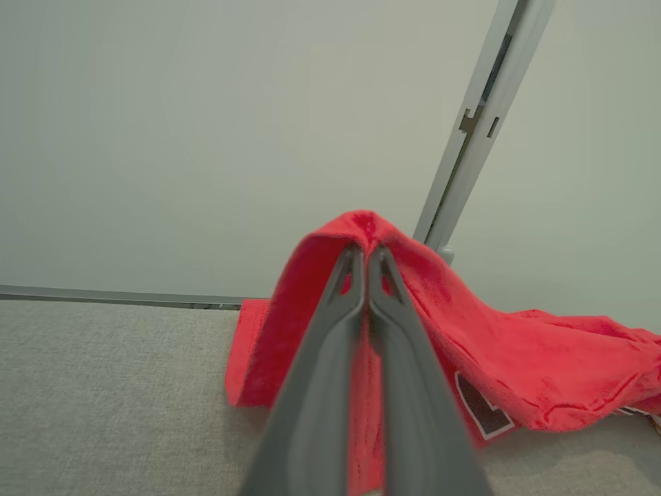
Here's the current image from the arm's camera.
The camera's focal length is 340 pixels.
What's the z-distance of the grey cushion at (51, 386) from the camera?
7.2 inches
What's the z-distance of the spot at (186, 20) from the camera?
16.4 inches
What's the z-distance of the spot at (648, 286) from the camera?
30.2 inches
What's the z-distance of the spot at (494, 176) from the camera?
22.9 inches
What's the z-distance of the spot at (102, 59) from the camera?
17.0 inches
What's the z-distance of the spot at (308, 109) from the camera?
19.3 inches
